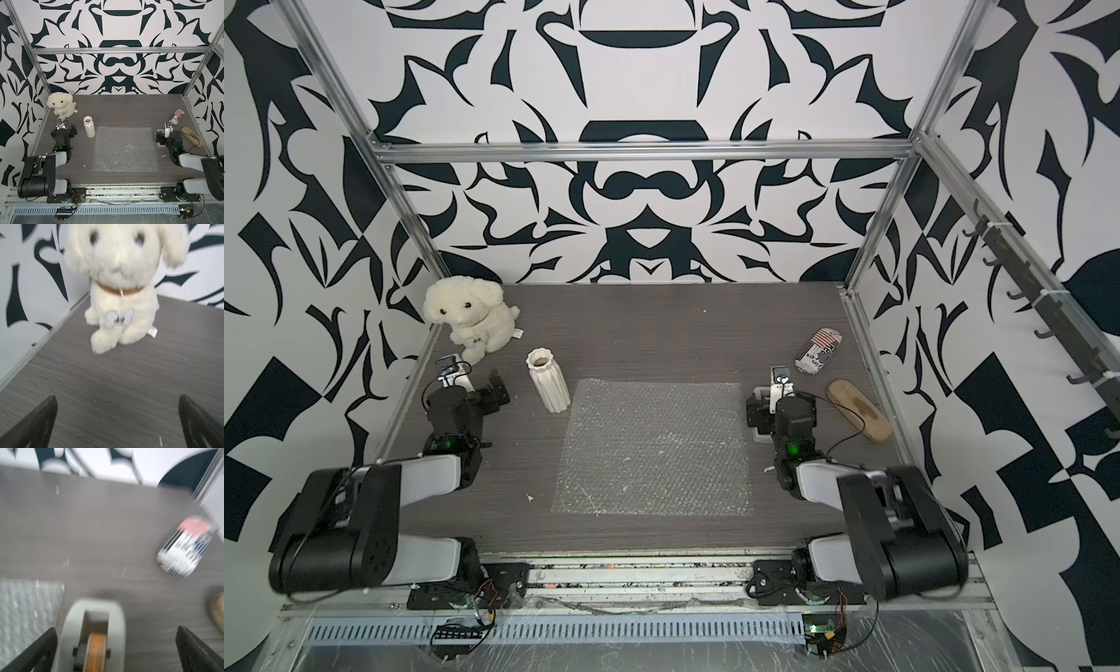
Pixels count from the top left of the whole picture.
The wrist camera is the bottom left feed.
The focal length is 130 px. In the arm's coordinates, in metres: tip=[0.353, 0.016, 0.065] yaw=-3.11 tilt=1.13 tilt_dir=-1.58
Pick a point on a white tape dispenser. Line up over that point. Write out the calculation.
White tape dispenser: at (71, 622)
Going straight down, the gripper lands at: (120, 634)
Error right in the picture ≈ -0.041 m
Error up in the picture ≈ 0.007 m
Picture right, in the arm's axes = (cos(yaw), sin(yaw)) = (cos(-3.11), sin(-3.11)) = (-1.000, -0.032)
Picture up, in the arm's axes = (-sin(yaw), cos(yaw)) = (0.032, -1.000)
Move = error right × picture right + error up × picture up = -0.041 × (-1.000, -0.032) + 0.007 × (0.032, -1.000) = (0.041, -0.006) m
Goal = tip + move = (0.353, 0.016) + (0.041, -0.006) = (0.394, 0.010) m
Distance to move = √(0.041² + (-0.006)²) = 0.041 m
Lined up to begin with (within 0.02 m)? 0.041 ≥ 0.02, so no
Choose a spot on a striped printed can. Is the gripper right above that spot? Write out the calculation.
Striped printed can: at (184, 548)
Going straight down, the gripper lands at: (120, 634)
Error right in the picture ≈ 0.095 m
Error up in the picture ≈ 0.110 m
Picture right, in the arm's axes = (cos(yaw), sin(yaw)) = (cos(-3.11), sin(-3.11)) = (-1.000, -0.032)
Picture up, in the arm's axes = (-sin(yaw), cos(yaw)) = (0.032, -1.000)
Move = error right × picture right + error up × picture up = 0.095 × (-1.000, -0.032) + 0.110 × (0.032, -1.000) = (-0.091, -0.113) m
Goal = tip + move = (0.353, 0.016) + (-0.091, -0.113) = (0.262, -0.097) m
Distance to move = √((-0.091)² + (-0.113)²) = 0.145 m
Lined up (within 0.02 m)? 0.145 ≥ 0.02, so no
